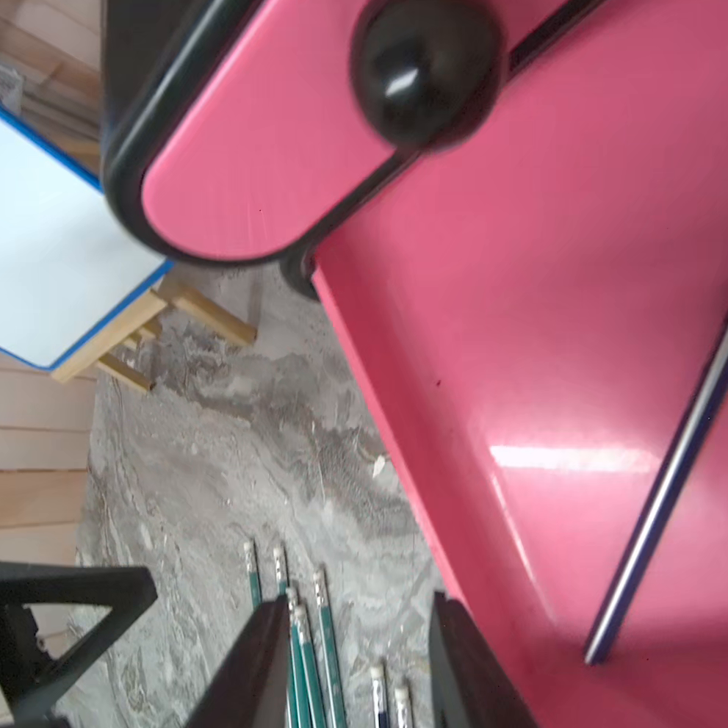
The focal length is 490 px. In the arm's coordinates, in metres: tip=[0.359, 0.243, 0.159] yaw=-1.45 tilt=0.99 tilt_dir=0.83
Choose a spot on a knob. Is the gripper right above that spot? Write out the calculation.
Knob: pixel (427, 40)
Where the gripper would land: (590, 557)
Gap right in the image ≈ 0.029 m (measured parallel to the ground, though from here the point appears left of the landing spot)
Gap up in the image ≈ 0.096 m
Image right, in the arm's axes = (cos(yaw), sin(yaw)) = (cos(-1.45), sin(-1.45)) = (0.121, -0.993)
Image up, in the arm's axes = (-sin(yaw), cos(yaw)) = (0.993, 0.121)
Move = gap right × image right + gap up × image up = 0.029 × (0.121, -0.993) + 0.096 × (0.993, 0.121) = (0.099, -0.017) m
Goal = tip + move = (0.359, 0.243) + (0.099, -0.017) = (0.458, 0.226) m
Distance to move = √(0.099² + (-0.017)²) = 0.100 m
Lined up (within 0.02 m)? 0.100 ≥ 0.02, so no
